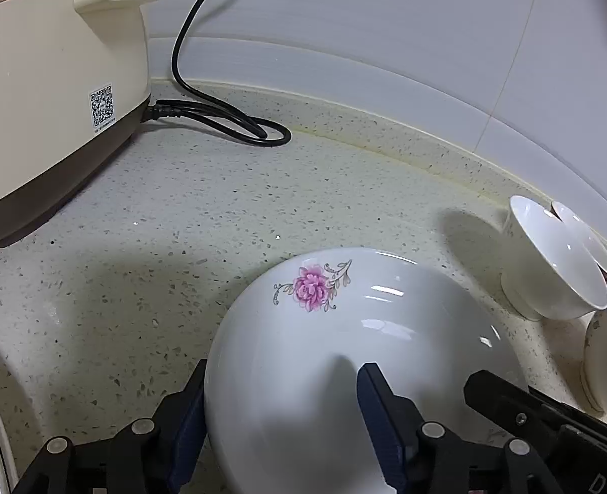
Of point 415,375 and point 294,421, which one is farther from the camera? Point 415,375
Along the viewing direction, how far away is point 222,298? Around 14.8 centimeters
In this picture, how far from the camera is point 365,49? Around 27.1 centimeters
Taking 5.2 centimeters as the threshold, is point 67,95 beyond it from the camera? Yes
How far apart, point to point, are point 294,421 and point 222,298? Around 7.0 centimeters
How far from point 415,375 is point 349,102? Around 28.2 centimeters
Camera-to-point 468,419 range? Around 11.4 centimeters
